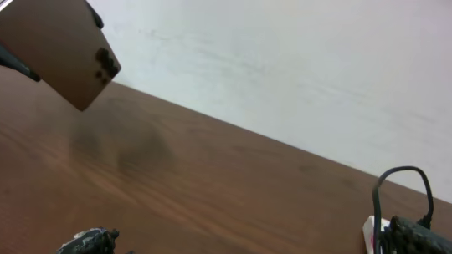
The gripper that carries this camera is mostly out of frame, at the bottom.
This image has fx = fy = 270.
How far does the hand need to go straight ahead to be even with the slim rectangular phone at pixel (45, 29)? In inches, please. It's 7.0 inches.
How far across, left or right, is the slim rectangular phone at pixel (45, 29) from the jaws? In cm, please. Close to 16.8 centimetres left.
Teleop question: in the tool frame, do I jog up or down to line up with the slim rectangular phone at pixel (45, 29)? Move the gripper up.
